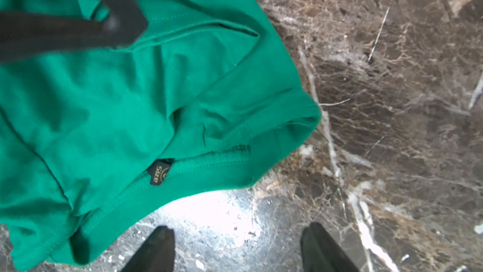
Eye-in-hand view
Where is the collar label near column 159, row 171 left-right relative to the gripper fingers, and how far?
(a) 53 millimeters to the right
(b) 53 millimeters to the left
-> (b)
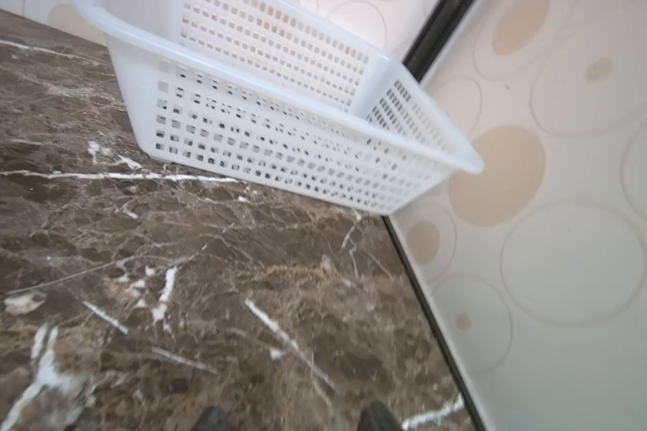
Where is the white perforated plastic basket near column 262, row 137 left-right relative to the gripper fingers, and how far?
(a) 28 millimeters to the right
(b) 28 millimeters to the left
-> (b)
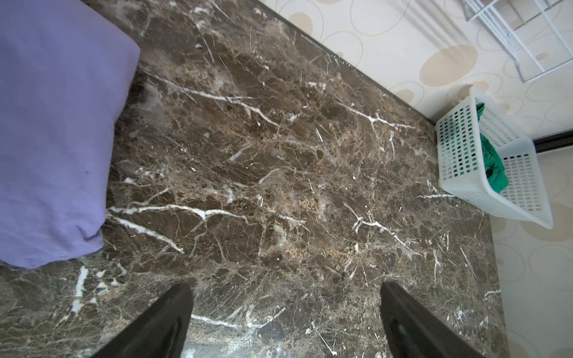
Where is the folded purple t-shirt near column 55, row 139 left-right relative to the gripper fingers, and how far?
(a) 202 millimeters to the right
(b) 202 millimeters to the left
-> (b)
